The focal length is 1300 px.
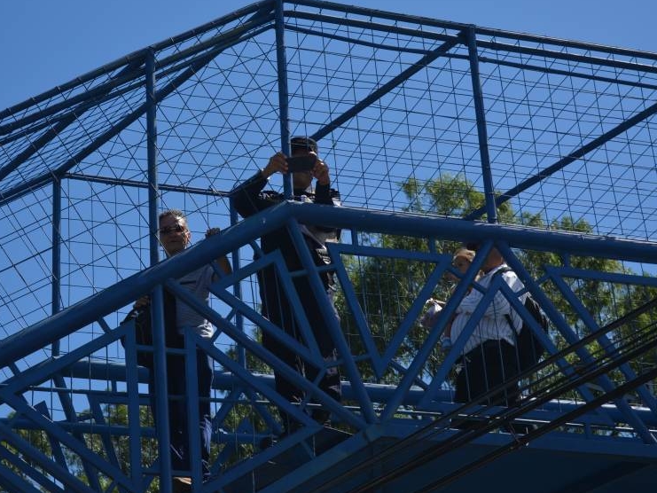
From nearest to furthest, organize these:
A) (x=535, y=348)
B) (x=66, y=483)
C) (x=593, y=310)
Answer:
(x=66, y=483) → (x=535, y=348) → (x=593, y=310)

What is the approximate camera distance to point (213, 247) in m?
9.63

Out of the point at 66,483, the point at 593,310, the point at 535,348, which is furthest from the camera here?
the point at 593,310

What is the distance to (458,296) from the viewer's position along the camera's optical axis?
10.1 meters

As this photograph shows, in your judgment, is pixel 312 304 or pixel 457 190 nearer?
pixel 312 304

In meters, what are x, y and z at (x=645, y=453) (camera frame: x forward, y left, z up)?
(10.56, -2.54, -1.66)

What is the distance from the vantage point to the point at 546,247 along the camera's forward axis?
35.4 ft

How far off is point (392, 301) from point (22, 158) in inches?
411

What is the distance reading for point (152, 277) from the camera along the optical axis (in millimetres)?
9527

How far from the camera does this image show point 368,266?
20.3 m

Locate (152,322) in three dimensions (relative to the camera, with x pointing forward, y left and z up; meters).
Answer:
(9.52, 1.29, -0.56)

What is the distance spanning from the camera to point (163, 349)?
942 cm

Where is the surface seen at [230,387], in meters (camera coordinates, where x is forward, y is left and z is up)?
(12.50, 0.95, -1.36)

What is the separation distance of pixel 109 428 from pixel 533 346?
3.78 meters

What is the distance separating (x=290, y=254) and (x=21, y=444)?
265cm

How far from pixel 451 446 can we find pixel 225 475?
1671mm

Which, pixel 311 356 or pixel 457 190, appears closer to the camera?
pixel 311 356

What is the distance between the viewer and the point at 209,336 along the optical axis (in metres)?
10.5

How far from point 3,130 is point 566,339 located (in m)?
4.88

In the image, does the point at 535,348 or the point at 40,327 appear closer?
the point at 40,327

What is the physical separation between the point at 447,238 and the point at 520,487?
275cm

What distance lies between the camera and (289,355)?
10412 mm

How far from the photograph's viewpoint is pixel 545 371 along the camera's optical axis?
1474cm
